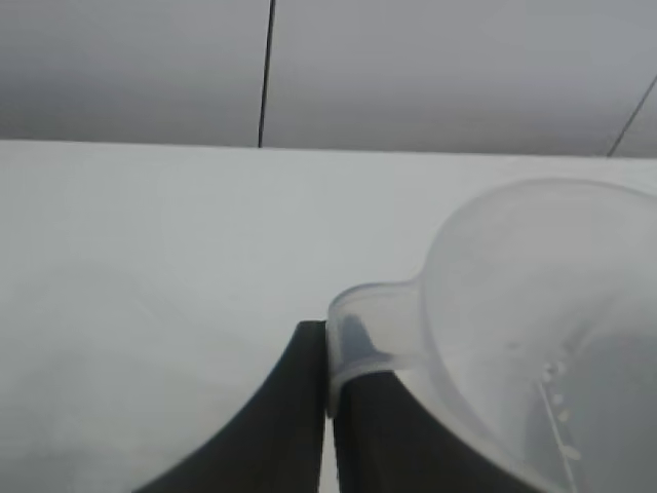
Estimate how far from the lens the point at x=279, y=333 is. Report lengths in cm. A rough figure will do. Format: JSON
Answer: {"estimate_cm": 29}
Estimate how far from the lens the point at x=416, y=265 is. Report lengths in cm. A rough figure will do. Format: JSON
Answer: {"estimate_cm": 35}
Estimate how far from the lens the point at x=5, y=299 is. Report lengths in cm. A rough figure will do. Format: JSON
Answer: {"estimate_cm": 28}
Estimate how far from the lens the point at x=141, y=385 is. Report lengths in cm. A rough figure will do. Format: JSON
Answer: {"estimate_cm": 25}
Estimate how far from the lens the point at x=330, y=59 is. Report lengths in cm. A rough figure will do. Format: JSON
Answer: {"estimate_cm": 44}
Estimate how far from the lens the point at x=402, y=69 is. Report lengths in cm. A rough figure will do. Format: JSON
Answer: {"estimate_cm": 46}
